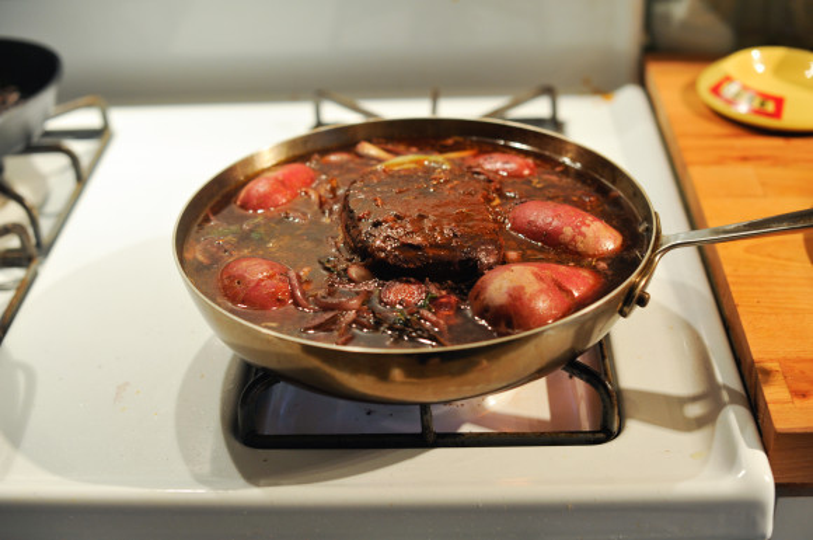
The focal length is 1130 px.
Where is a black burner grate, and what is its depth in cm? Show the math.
Location: (425, 413)
Endpoints: (237, 427), (618, 413)
Apparent span = √((618 - 237)² + (427 - 413)²) = 381 px
Actual span ≈ 22.1 cm
Depth = focal length × actual span / apparent span = 1130 × 22.1 / 381 = 65.5 cm
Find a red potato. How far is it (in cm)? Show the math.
Location: (531, 295)
Endpoints: (471, 305), (602, 282)
Apparent span = √((602 - 471)² + (305 - 282)²) = 133 px
Actual span ≈ 7.4 cm
Depth = focal length × actual span / apparent span = 1130 × 7.4 / 133 = 62.9 cm
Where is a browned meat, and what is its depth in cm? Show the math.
Location: (422, 222)
Endpoints: (342, 208), (501, 239)
Apparent span = √((501 - 342)² + (239 - 208)²) = 162 px
Actual span ≈ 9.8 cm
Depth = focal length × actual span / apparent span = 1130 × 9.8 / 162 = 68.4 cm
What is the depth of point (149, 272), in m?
0.807
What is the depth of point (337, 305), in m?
0.648
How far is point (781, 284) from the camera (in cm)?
72.9
